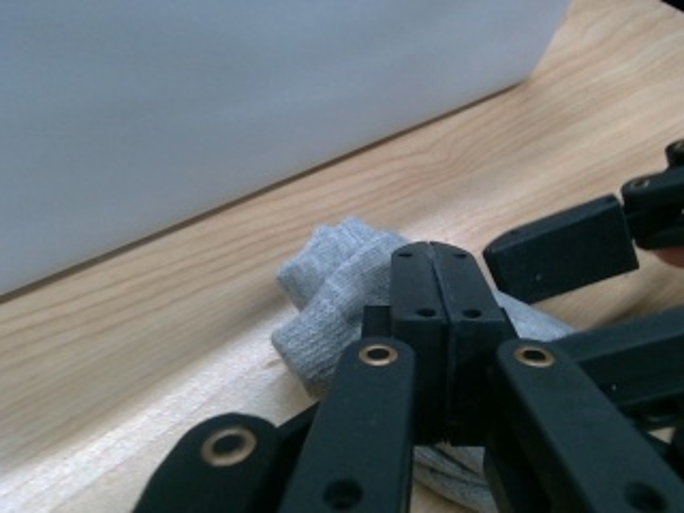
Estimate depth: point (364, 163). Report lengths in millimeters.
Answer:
180 millimeters
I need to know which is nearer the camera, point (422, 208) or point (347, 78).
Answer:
point (347, 78)
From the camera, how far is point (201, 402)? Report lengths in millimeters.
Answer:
115 millimeters
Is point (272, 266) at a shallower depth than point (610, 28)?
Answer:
yes
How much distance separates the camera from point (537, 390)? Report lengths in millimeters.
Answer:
56 millimeters
